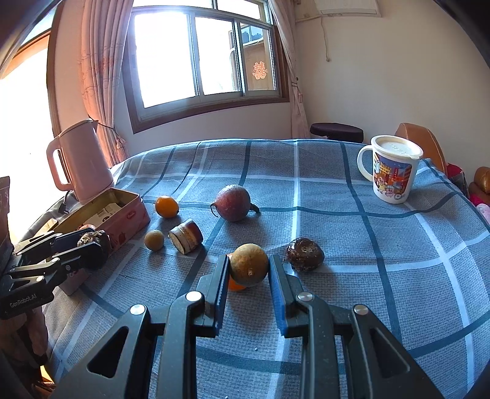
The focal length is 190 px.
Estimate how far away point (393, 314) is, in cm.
11.7
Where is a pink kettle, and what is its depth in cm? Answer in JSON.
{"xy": [89, 176], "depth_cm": 38.7}
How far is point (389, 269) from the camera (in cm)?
15.9
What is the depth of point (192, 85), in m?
1.277
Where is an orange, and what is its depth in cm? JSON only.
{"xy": [165, 205], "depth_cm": 27.8}
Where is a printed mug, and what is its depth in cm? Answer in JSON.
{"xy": [397, 157], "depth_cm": 20.6}
